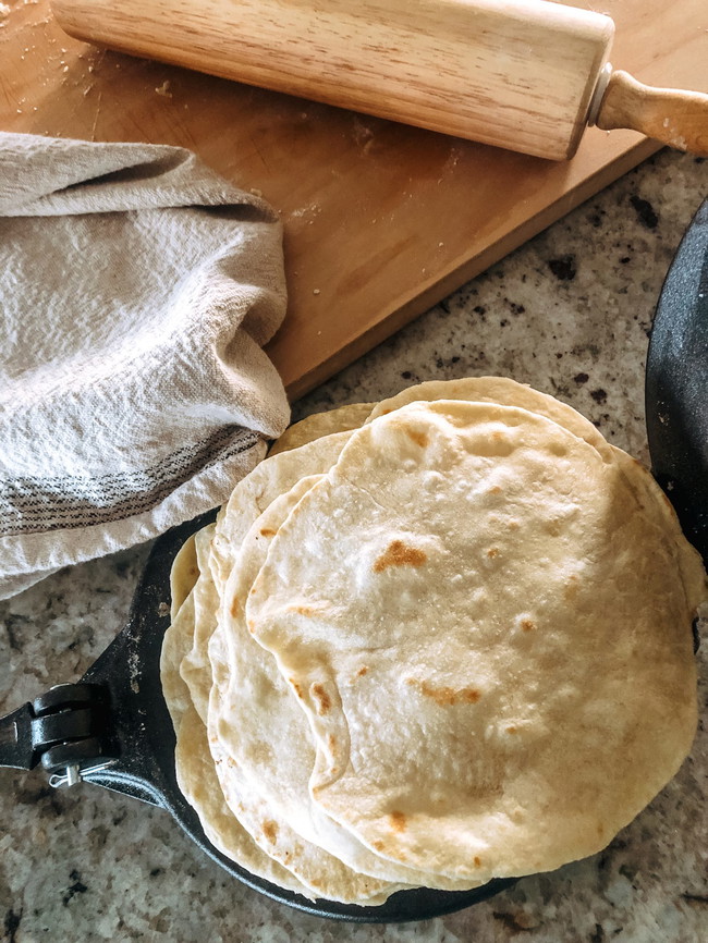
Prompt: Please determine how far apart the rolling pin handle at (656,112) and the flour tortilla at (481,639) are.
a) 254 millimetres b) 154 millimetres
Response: a

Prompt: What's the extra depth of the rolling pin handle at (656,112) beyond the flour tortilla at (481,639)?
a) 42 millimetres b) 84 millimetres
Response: b

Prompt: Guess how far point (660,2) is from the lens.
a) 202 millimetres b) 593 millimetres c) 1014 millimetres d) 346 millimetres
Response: b

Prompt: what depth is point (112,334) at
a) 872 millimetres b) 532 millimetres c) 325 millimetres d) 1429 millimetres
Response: b

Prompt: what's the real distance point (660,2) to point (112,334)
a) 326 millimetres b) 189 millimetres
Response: a

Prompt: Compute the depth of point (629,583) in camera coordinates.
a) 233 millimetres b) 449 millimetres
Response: b

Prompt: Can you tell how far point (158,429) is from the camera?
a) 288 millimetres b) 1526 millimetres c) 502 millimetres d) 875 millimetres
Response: c

